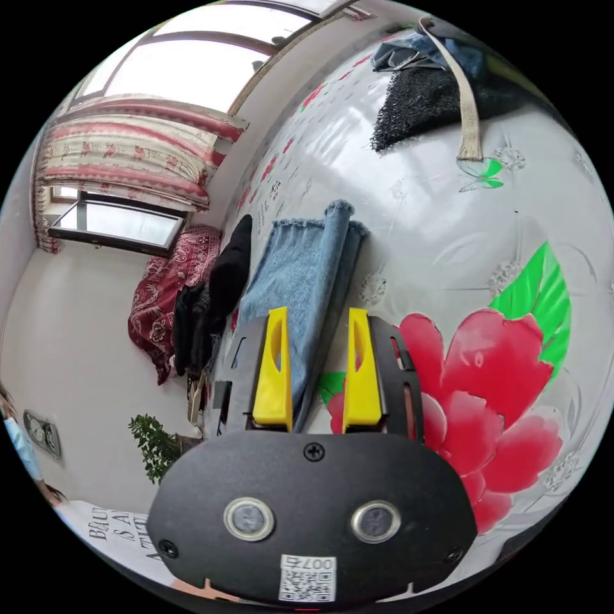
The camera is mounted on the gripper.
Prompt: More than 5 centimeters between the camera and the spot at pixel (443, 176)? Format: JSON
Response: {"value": true}

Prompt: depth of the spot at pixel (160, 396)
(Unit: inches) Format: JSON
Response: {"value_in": 45.0}

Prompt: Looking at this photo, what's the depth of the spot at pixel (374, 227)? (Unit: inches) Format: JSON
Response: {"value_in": 7.3}

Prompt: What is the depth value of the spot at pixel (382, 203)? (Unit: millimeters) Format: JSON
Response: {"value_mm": 179}

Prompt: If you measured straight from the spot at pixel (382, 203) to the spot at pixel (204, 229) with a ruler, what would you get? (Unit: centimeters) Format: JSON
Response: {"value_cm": 194.0}

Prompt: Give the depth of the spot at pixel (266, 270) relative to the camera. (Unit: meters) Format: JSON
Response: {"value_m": 0.374}

